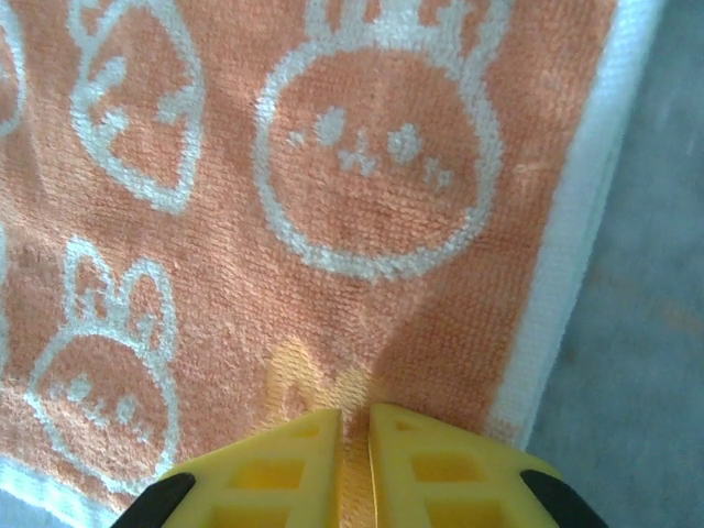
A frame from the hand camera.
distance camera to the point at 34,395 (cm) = 12.7
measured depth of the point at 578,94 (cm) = 7.4
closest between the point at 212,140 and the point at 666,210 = point at 666,210
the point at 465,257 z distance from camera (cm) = 8.3
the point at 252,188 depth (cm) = 9.7
